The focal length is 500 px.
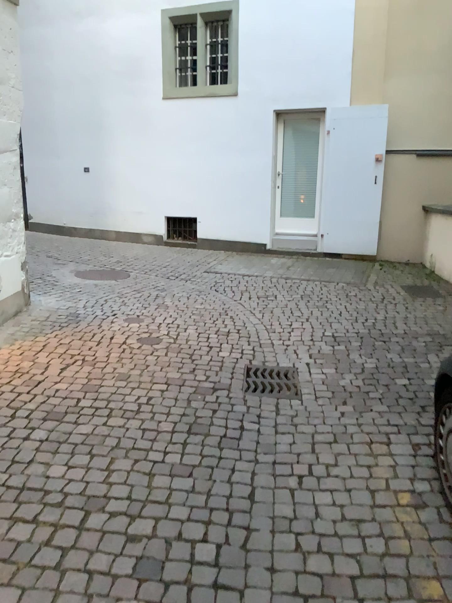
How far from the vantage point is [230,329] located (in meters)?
4.55

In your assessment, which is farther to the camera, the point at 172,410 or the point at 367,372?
the point at 367,372

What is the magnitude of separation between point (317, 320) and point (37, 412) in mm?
2796

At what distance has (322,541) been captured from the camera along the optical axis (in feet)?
6.37

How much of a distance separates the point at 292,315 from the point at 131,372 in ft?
6.45

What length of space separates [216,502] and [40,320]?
2.91 m

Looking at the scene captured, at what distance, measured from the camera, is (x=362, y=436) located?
8.98 feet

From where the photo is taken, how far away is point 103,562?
1795mm

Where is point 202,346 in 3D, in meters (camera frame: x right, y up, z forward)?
(-0.19, -0.42, 4.13)

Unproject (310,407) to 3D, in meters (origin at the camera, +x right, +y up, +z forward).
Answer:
(0.53, -0.70, 3.12)

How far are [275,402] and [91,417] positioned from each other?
1130 mm

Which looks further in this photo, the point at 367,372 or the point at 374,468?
the point at 367,372

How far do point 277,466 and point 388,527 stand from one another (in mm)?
612

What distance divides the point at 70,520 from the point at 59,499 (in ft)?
0.53

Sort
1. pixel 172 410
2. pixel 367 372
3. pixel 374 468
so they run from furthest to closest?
pixel 367 372, pixel 172 410, pixel 374 468

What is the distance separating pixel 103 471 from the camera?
7.73 feet

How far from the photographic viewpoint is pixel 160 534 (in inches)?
77.2

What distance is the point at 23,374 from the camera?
11.1 feet

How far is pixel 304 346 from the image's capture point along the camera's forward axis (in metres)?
4.20

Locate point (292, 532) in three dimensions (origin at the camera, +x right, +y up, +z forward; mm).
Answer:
(267, -947, 1997)

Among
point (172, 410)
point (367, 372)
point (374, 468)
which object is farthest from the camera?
point (367, 372)

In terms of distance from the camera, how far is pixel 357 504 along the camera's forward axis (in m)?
2.16
